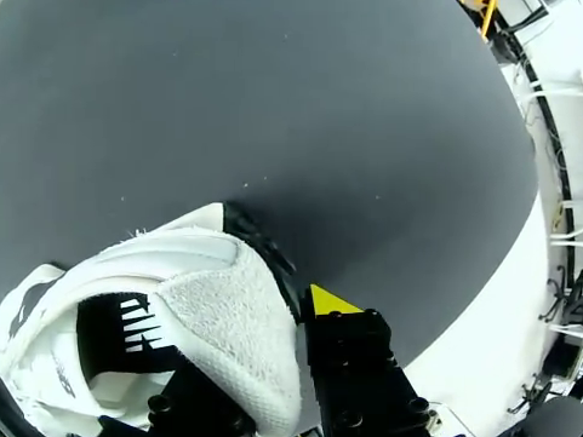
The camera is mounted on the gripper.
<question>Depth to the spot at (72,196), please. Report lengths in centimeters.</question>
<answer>Estimated at 13.6 centimeters.</answer>
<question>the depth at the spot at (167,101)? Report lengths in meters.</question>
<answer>Maybe 0.150 meters.</answer>
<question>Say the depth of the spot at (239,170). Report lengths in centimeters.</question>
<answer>I'd say 16.3 centimeters.</answer>
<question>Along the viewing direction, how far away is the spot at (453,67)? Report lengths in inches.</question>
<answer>It's roughly 8.3 inches from the lens.</answer>
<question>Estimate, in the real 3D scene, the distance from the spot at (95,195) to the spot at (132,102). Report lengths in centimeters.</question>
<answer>It comes to 7.2 centimeters.</answer>
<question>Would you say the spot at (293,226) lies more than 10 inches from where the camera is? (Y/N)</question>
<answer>N</answer>
